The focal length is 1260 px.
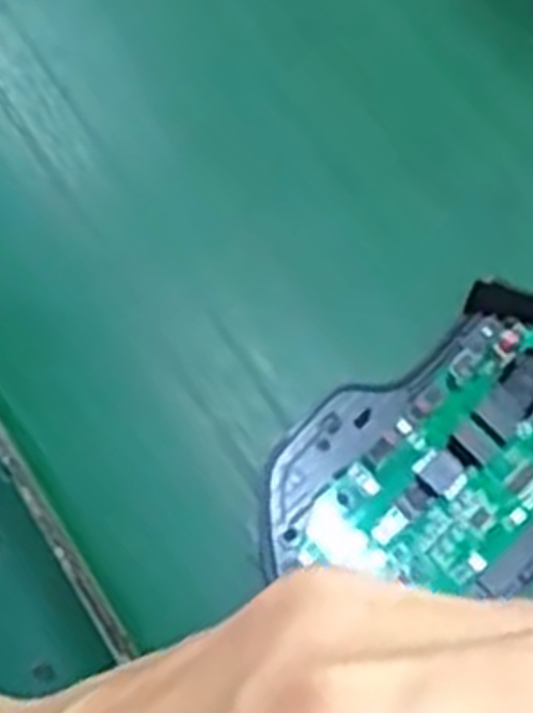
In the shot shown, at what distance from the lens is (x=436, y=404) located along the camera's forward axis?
0.36m

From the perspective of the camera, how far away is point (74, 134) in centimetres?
39.5

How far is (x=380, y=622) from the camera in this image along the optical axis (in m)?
0.17

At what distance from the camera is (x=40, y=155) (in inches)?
15.43
